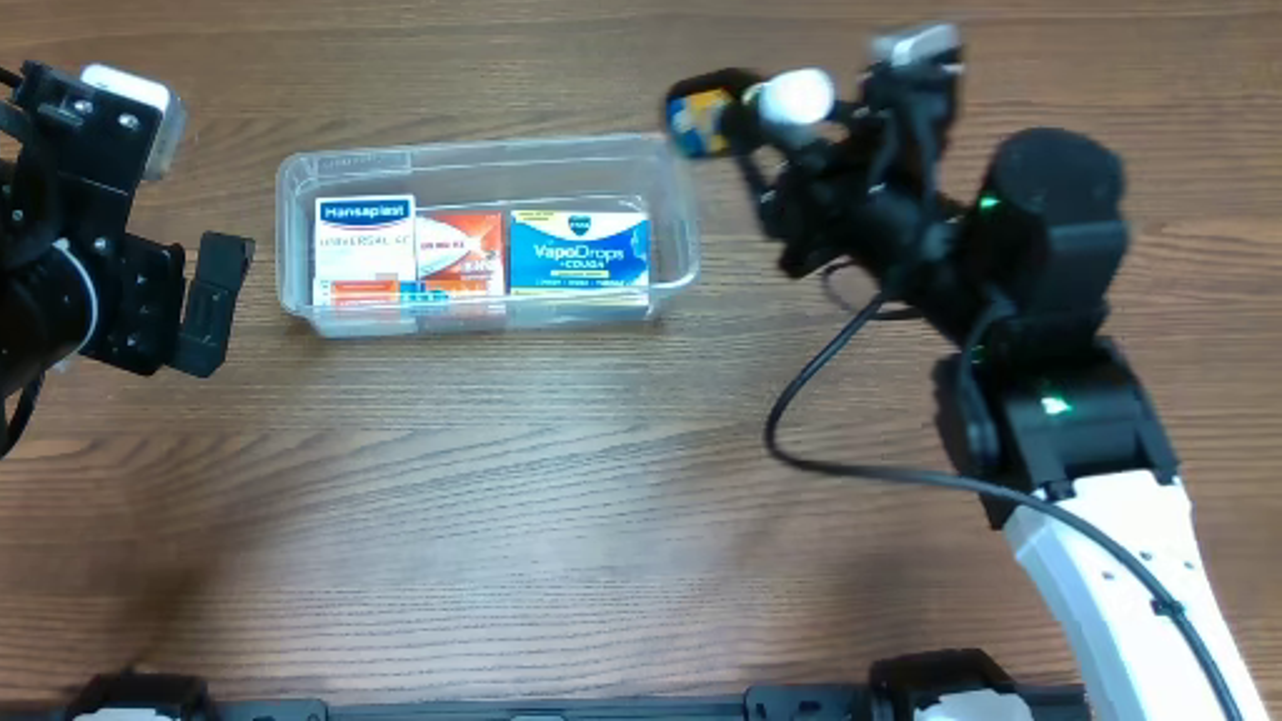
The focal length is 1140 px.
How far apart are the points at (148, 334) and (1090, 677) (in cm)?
43.7
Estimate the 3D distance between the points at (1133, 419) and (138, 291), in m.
0.447
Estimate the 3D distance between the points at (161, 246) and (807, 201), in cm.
32.2
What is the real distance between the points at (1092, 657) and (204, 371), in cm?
41.1
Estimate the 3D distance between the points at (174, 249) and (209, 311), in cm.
3.9
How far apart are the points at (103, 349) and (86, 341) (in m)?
0.027
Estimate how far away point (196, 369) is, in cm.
53.9
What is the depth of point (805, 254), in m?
0.612
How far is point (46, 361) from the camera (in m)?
0.466
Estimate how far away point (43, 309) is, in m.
0.458
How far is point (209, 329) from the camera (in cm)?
53.1
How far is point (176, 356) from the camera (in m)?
0.539
